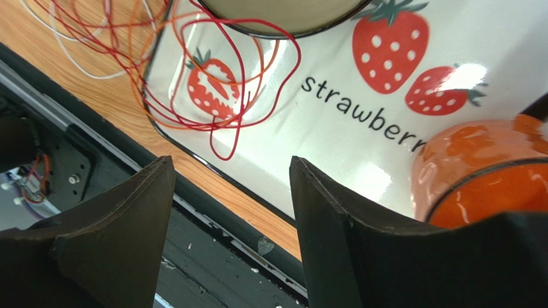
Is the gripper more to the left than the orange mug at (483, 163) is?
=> Yes
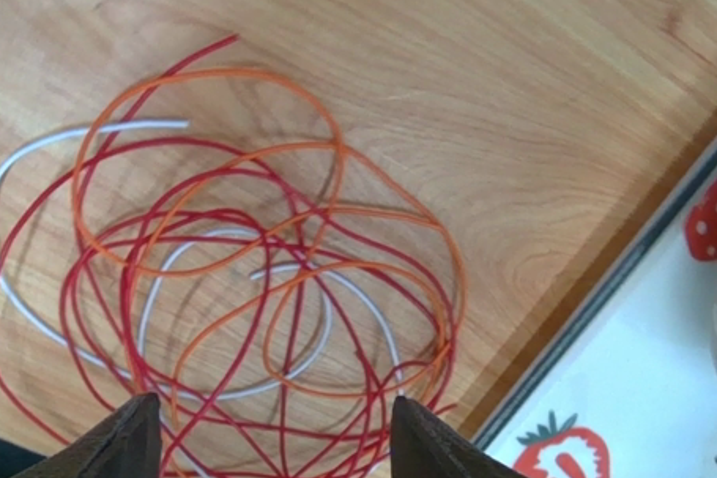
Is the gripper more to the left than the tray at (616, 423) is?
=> Yes
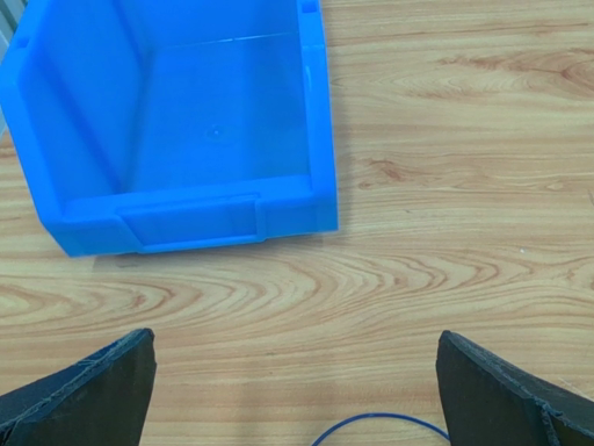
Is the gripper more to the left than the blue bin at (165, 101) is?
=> No
